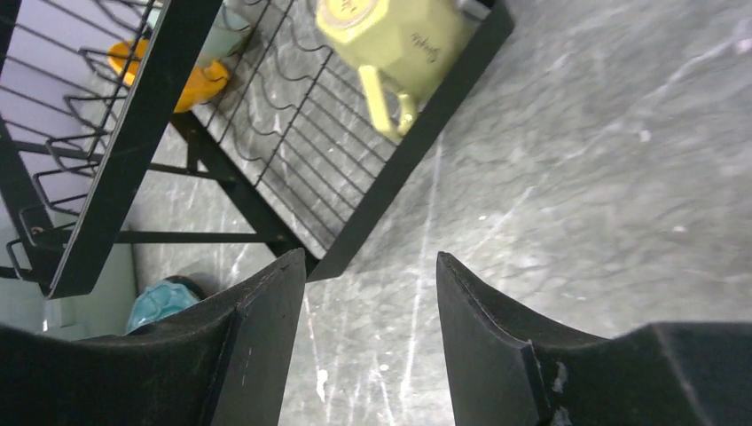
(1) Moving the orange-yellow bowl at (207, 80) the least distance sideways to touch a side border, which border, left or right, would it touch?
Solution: Left
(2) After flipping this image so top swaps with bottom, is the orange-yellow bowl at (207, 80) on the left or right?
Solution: Left
